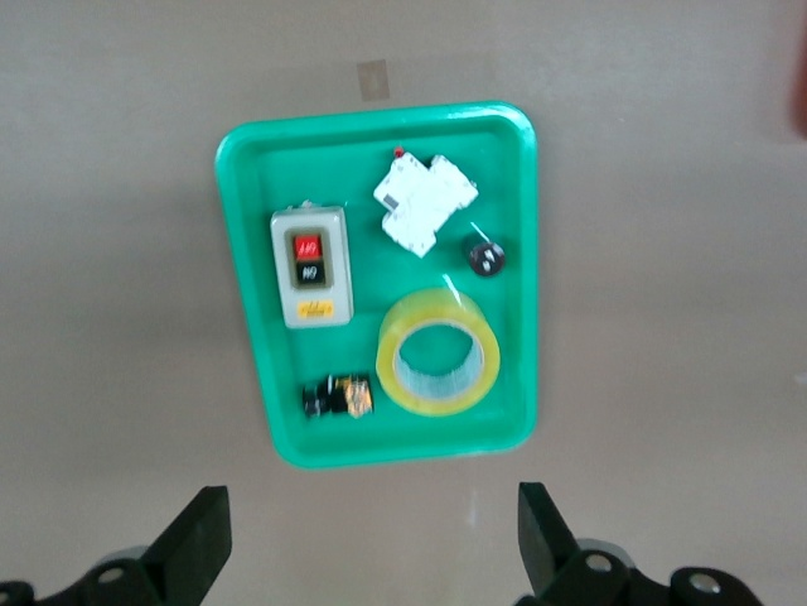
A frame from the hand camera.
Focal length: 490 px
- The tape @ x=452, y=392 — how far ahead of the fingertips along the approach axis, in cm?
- 30.1 cm
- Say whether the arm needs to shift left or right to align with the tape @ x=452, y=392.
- right
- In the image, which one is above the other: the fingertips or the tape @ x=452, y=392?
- the tape @ x=452, y=392
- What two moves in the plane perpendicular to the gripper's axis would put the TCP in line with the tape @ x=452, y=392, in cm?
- 5.2 cm right, 4.4 cm down
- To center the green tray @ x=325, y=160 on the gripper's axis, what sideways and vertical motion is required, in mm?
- 61 mm left, 167 mm up
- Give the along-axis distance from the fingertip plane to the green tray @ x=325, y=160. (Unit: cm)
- 27.5 cm
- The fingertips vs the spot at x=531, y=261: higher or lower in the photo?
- lower
